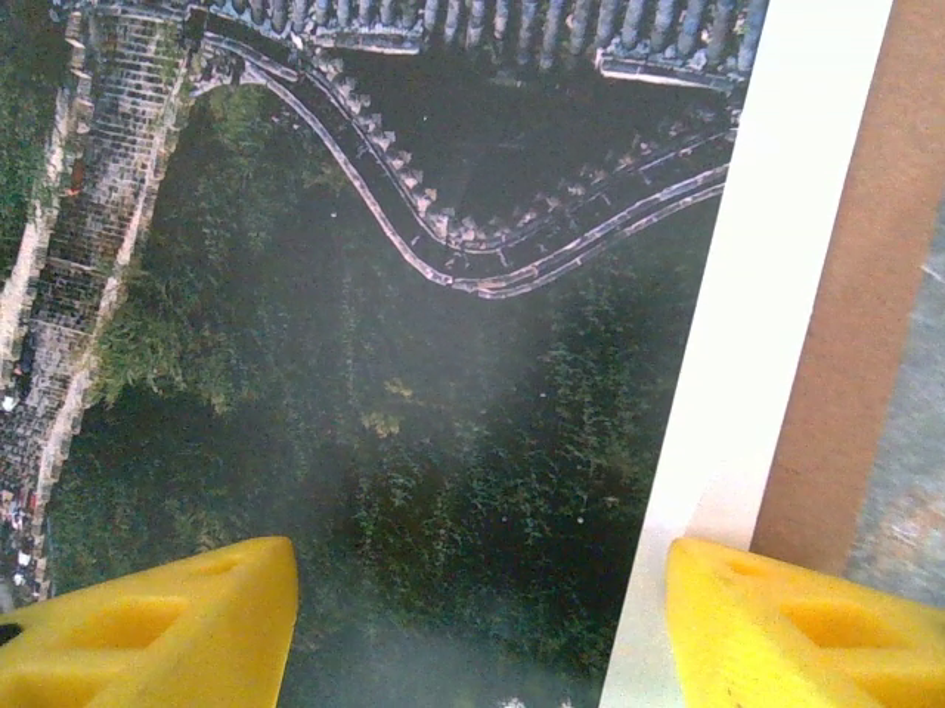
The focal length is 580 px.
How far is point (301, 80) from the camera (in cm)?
10.7
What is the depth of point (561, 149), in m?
0.10
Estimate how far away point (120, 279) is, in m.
0.12
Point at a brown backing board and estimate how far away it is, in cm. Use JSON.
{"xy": [849, 295], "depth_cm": 8.9}
